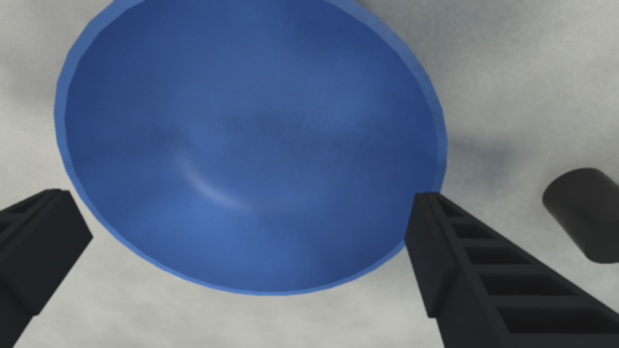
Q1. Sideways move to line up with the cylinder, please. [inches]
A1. right 5.0

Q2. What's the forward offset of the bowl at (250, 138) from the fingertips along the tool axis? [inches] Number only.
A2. 2.1

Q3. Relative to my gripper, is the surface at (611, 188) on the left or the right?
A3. right

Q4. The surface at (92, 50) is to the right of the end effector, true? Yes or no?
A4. No

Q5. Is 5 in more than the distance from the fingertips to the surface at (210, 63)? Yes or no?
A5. Yes

